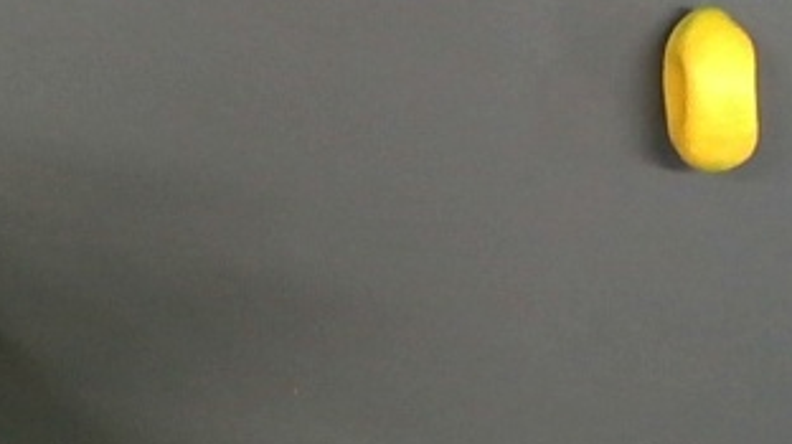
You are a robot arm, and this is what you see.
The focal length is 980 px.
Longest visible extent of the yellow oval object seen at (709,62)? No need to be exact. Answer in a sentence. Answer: From one end to the other, the yellow oval object seen at (709,62) is roughly 8 cm.
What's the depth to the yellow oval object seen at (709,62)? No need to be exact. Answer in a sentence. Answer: The yellow oval object seen at (709,62) appears at a camera distance of 49 cm.
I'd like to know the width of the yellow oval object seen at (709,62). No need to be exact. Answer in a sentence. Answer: For the yellow oval object seen at (709,62), the width is 4 cm.
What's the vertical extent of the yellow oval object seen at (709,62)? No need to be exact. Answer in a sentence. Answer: The yellow oval object seen at (709,62) rises 5 cm from the work surface.
